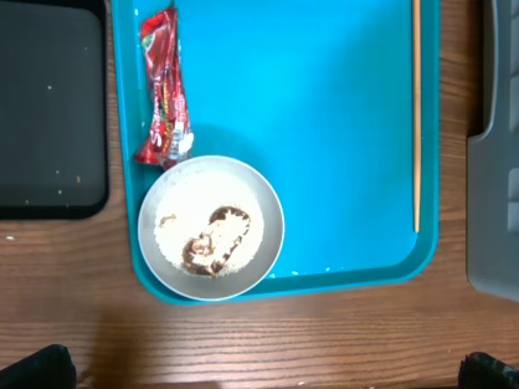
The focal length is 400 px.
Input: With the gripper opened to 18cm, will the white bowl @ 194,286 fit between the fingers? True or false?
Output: true
